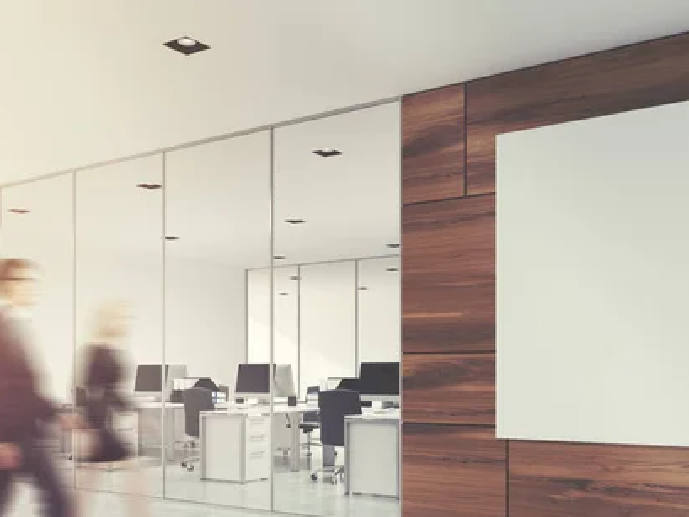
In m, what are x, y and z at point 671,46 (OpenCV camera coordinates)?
(2.20, -1.42, 5.93)

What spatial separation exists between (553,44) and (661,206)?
1.33 metres

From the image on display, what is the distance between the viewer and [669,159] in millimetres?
5848

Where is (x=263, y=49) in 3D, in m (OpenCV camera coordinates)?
(-0.56, -1.46, 6.20)

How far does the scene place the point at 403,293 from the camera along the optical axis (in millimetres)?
7076

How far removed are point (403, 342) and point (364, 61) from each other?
2210 millimetres

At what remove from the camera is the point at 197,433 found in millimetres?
11314

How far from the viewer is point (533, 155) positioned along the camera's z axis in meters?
6.43

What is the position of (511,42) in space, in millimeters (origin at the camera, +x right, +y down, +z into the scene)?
(1139, -1471, 6046)

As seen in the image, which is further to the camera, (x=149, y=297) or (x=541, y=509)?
(x=149, y=297)

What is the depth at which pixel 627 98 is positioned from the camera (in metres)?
6.08

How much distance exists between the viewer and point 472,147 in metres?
6.77

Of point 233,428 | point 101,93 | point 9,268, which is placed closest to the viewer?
point 9,268

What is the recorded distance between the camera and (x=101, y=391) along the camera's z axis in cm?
525

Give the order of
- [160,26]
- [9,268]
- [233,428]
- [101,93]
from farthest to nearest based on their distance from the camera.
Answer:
[233,428], [101,93], [160,26], [9,268]

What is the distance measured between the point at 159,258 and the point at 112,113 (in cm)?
424

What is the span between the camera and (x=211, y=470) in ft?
34.9

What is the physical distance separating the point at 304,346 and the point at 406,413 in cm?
383

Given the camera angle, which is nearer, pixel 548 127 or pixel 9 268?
pixel 9 268

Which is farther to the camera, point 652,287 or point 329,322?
point 329,322

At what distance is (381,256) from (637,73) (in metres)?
4.55

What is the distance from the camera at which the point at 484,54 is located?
6270mm

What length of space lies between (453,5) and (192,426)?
751cm
